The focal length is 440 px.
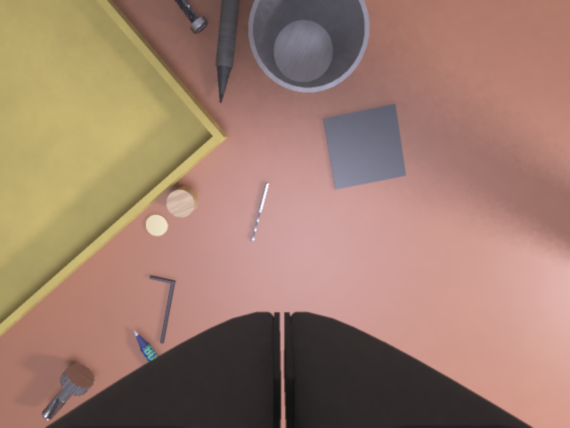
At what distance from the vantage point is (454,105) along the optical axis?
37.7 centimetres

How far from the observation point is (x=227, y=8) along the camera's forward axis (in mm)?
348

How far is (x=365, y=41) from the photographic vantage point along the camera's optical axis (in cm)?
28.7

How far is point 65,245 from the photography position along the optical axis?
1.300 feet

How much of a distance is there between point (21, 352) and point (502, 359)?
464mm

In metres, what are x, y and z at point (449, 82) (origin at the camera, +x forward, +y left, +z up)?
(0.373, -0.140, 0.112)

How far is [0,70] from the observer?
0.367 meters

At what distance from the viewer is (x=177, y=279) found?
40.6cm

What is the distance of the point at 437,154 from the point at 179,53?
0.239m

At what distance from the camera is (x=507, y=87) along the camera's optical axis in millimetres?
374

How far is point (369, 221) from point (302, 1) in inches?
7.49

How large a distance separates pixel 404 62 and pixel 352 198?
123 millimetres

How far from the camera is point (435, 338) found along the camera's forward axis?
0.418 metres

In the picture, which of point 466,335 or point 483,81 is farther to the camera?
point 466,335

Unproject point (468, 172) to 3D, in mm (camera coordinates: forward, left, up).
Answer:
(388, -162, 37)

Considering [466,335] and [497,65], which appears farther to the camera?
[466,335]

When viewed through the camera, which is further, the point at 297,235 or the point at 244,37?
the point at 297,235
